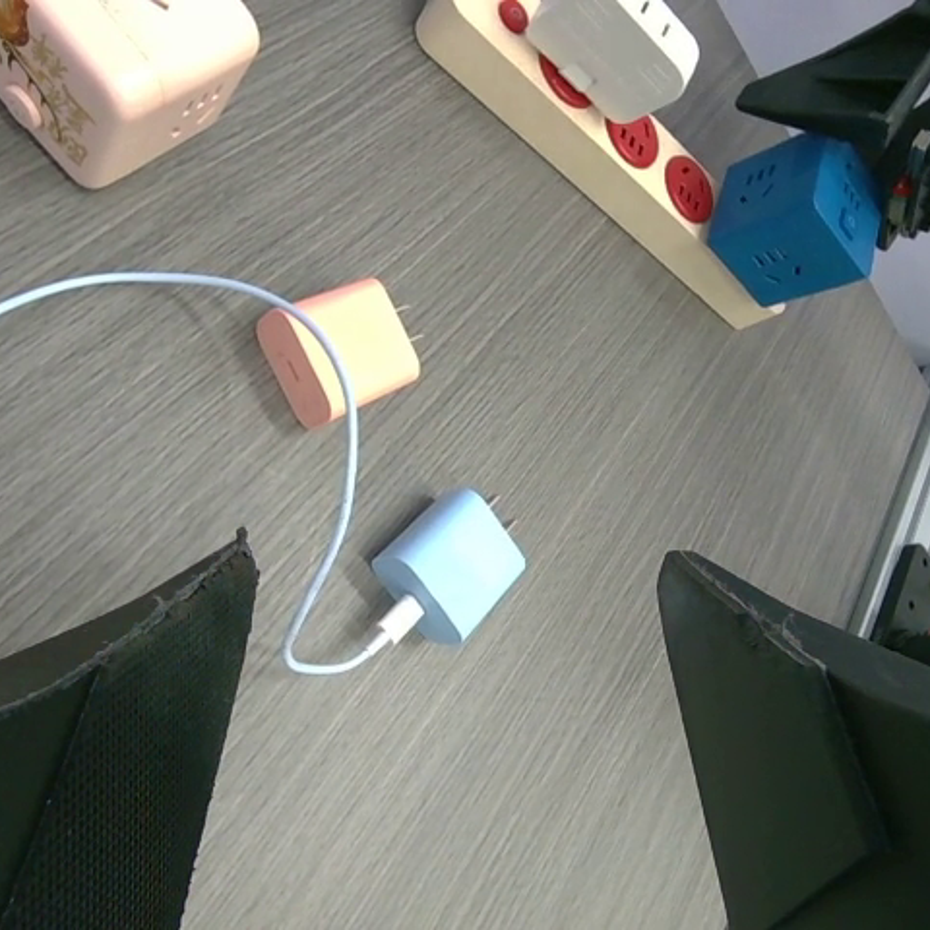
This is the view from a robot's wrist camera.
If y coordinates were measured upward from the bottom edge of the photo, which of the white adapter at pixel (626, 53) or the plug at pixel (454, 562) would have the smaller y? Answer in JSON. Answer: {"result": "the plug"}
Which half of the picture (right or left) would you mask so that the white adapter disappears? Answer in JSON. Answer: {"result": "right"}
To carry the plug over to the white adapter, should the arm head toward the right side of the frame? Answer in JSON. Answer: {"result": "yes"}
